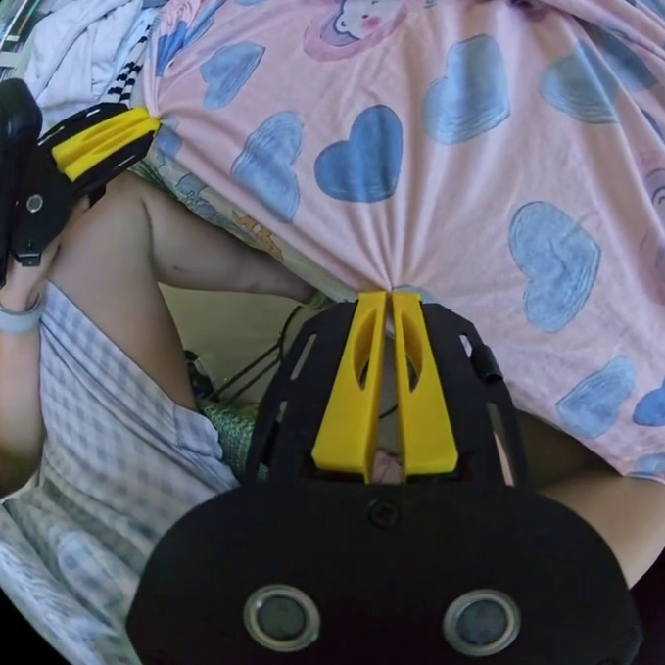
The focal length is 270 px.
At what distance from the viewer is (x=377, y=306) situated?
0.358 ft

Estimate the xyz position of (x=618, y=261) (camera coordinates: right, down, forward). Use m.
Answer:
(0.134, -0.031, 0.079)

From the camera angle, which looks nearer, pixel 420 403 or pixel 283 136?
pixel 420 403

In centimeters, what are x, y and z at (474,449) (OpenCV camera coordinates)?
(3.4, 3.0, 5.9)

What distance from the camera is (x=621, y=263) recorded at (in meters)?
0.079

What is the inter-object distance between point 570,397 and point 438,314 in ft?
0.328

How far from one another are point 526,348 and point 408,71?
149 millimetres

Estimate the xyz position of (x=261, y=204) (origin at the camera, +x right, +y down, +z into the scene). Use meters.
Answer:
(-0.042, -0.069, 0.141)

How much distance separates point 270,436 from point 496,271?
111 millimetres

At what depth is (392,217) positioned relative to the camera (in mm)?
116

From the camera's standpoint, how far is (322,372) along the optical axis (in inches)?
3.32

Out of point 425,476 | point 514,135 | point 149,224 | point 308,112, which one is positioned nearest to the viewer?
point 425,476

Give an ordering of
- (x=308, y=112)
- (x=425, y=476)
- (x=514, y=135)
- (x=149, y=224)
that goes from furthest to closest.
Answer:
(x=149, y=224) → (x=308, y=112) → (x=514, y=135) → (x=425, y=476)

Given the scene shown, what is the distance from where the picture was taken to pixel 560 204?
8.5cm

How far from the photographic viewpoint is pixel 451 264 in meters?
0.112

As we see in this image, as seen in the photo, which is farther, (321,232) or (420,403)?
(321,232)

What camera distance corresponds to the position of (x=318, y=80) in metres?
0.105

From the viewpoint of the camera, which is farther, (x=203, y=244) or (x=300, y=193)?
(x=203, y=244)

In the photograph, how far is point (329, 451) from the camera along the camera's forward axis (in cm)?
6.6

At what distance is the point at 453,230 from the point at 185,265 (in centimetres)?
26.5

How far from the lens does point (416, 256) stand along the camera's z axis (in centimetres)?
11.8

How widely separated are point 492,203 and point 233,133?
0.144 meters

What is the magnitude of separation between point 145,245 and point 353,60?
22.4 cm
